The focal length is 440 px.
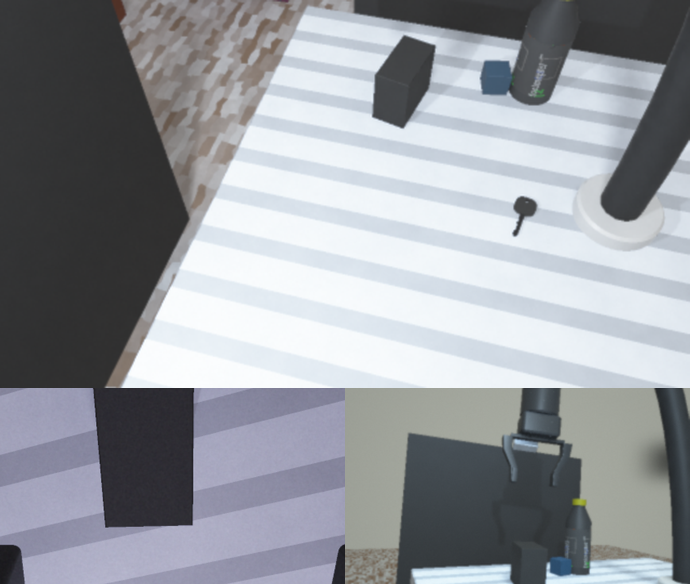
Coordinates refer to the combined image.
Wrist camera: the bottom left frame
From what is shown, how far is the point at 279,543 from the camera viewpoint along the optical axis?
305mm

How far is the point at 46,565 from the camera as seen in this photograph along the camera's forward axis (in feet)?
1.000

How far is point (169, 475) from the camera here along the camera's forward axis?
0.656 feet

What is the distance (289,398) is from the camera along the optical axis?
25.9 cm

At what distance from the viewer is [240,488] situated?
11.21 inches

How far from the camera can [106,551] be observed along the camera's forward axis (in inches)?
11.87

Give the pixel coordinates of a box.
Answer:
(145, 428)

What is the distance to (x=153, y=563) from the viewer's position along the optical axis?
308 mm
